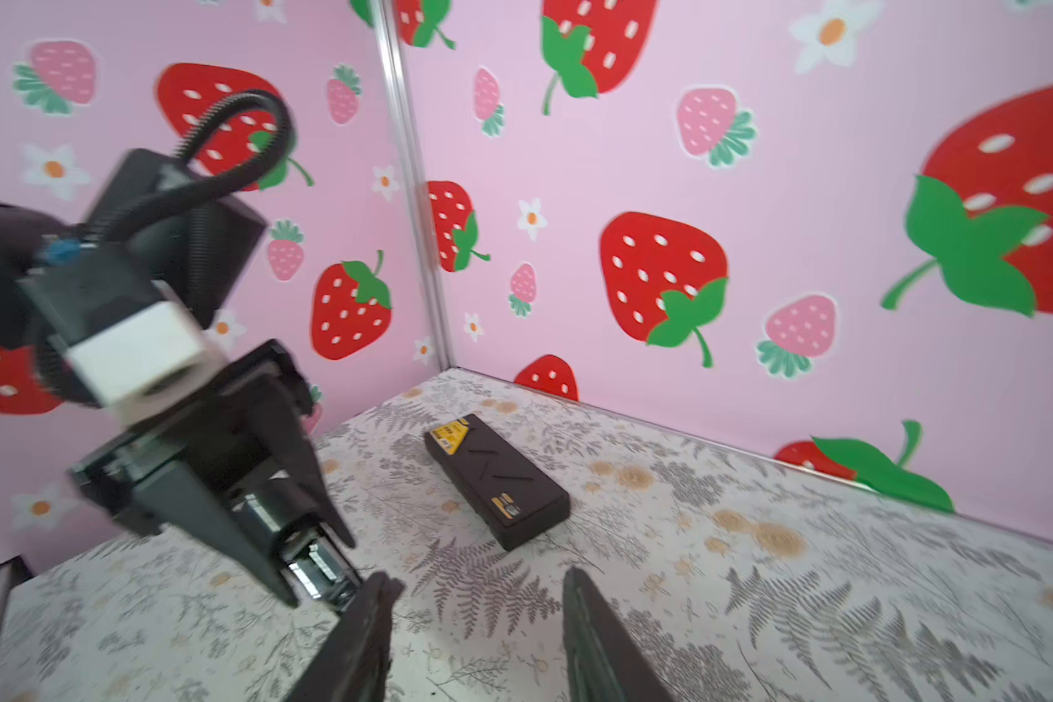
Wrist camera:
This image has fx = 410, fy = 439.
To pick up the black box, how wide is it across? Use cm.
9.1 centimeters

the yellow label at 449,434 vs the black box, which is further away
the yellow label

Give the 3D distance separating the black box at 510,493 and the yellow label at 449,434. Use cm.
16.6 centimeters

